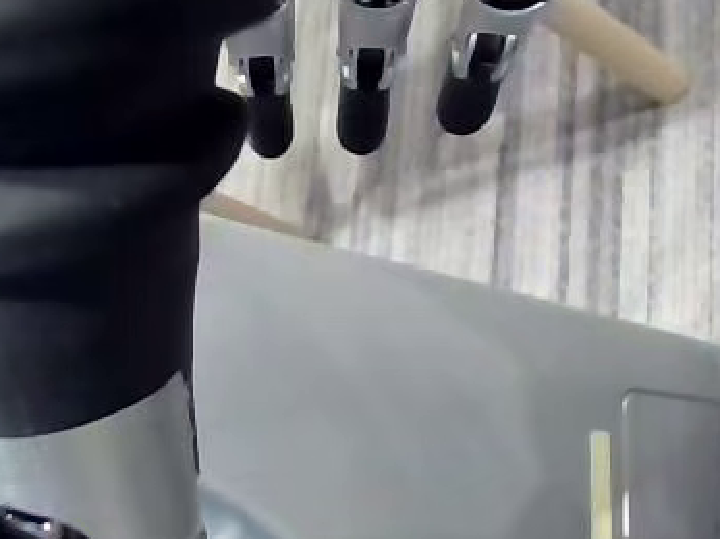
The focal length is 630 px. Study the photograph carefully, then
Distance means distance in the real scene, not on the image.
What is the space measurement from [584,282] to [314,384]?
468 millimetres

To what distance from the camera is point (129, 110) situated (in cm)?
5.2

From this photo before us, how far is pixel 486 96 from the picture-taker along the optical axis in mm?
175

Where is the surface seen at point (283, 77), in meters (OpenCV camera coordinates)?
(-0.020, -0.048, 0.158)

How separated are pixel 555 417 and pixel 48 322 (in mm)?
332

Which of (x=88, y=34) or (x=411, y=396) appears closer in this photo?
(x=88, y=34)

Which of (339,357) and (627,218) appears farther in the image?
(627,218)

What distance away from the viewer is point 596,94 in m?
0.689

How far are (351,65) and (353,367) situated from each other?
0.430ft

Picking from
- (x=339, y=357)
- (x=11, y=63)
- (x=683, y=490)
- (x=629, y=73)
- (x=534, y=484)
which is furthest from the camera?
(x=629, y=73)

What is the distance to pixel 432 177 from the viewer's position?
0.801 meters

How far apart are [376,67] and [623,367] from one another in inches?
13.15

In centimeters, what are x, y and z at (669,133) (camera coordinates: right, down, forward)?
(29.0, -12.8, 63.5)

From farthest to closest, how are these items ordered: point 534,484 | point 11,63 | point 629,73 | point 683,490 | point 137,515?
point 629,73
point 683,490
point 534,484
point 137,515
point 11,63

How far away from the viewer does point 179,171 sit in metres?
0.059

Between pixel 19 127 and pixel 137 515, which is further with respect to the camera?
pixel 137 515

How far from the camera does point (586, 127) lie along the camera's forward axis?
68.9 centimetres

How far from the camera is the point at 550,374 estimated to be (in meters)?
0.359

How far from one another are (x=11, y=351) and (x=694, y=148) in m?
0.665

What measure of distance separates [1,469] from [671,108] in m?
0.685

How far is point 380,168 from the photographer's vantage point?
84.3 centimetres

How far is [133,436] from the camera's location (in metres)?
0.068

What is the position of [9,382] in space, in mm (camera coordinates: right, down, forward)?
(-35, 11, 59)
